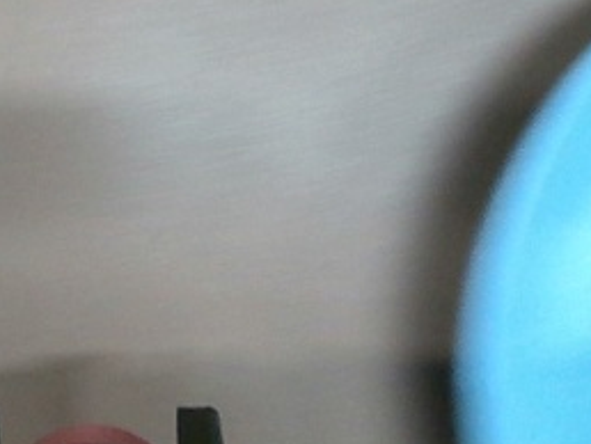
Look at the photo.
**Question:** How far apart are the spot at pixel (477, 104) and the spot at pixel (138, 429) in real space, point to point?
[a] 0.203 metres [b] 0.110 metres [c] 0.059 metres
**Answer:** b

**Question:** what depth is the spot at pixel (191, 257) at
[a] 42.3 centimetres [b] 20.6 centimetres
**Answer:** b

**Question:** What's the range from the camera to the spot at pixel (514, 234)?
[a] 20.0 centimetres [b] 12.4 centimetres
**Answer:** a

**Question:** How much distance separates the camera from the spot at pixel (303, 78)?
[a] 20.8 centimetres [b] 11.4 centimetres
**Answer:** a

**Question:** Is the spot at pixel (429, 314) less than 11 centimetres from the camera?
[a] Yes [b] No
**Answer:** b

